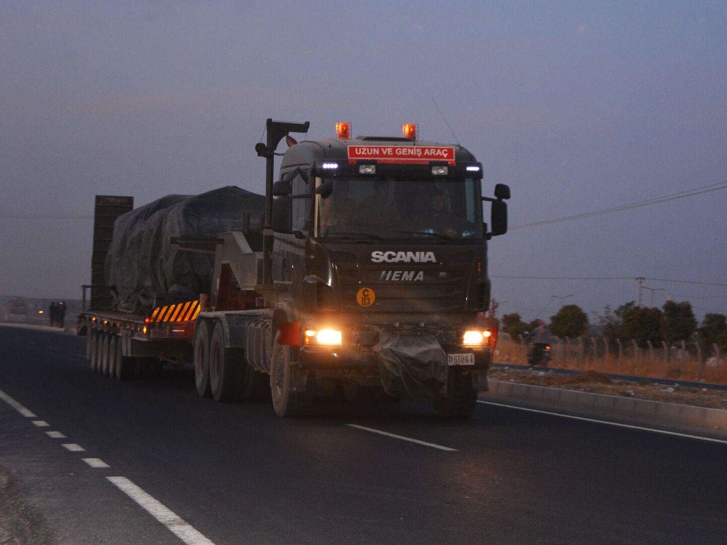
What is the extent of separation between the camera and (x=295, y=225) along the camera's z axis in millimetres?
13628

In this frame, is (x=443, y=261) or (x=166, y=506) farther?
(x=443, y=261)

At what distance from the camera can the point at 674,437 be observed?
1275 centimetres

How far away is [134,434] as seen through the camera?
1205 cm

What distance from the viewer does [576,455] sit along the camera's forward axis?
1062 centimetres

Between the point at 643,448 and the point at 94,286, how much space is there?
58.0 ft

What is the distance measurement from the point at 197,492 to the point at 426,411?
789 cm

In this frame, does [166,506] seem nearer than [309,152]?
Yes

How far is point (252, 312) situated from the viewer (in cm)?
1555

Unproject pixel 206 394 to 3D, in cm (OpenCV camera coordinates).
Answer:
(-270, 210, 1764)

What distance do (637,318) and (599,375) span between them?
38.0m

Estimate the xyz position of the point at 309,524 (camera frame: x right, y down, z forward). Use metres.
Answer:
(-0.36, 1.71, 6.95)

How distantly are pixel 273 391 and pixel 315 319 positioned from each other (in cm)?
181

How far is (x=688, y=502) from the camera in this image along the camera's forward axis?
26.2ft

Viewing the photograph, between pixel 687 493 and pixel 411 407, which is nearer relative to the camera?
pixel 687 493

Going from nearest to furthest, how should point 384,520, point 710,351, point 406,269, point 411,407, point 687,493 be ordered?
point 384,520 < point 687,493 < point 406,269 < point 411,407 < point 710,351

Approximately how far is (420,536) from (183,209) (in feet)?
47.5

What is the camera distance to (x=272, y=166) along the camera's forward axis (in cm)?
1608

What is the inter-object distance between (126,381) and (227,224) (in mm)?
4599

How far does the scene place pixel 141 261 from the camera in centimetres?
2176

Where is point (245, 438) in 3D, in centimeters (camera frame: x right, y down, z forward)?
(-135, 190, 1179)

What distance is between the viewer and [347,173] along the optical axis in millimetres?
13214

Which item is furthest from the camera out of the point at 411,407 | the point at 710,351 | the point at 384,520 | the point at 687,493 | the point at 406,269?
the point at 710,351
